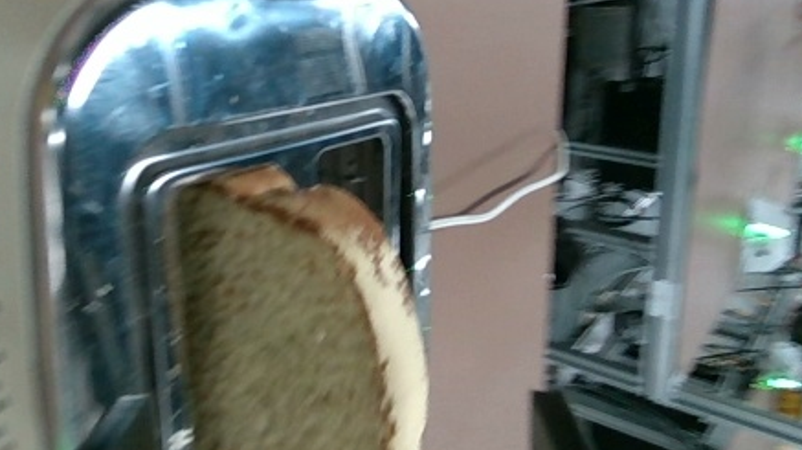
How far forward, along the gripper's axis, is the bread near (290,296) from the tips of the jaws? Measure in inches. Answer in JSON.
=> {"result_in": 0.9}
Tell me the horizontal and vertical moves to align the end effector with the bread near (290,296). Measure in inches. Answer in JSON. Use signs: + is right and up.
=> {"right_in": -0.6, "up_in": 0.8}
Measure how far the toaster near (13,114) is from the gripper's fingertips. Measure in inches. Answer in JSON.
=> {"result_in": 3.9}
